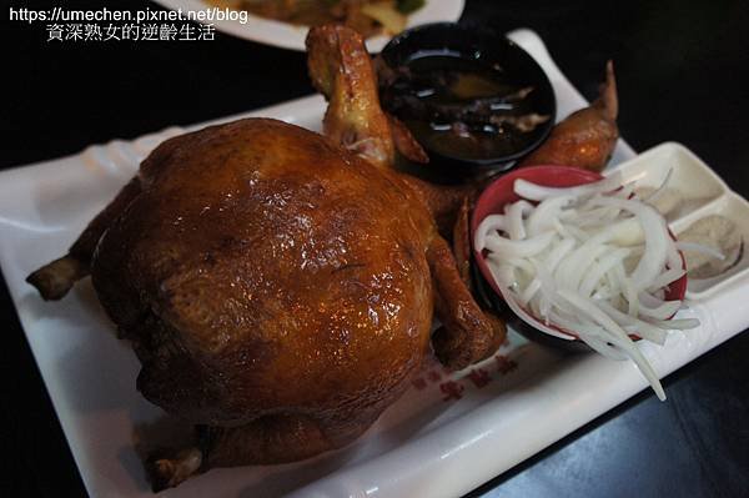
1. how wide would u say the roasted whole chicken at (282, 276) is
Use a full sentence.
The roasted whole chicken at (282, 276) is roughly 6.1 inches across.
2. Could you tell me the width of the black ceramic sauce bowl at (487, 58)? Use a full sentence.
The real-world width of the black ceramic sauce bowl at (487, 58) is close to 4.0 inches.
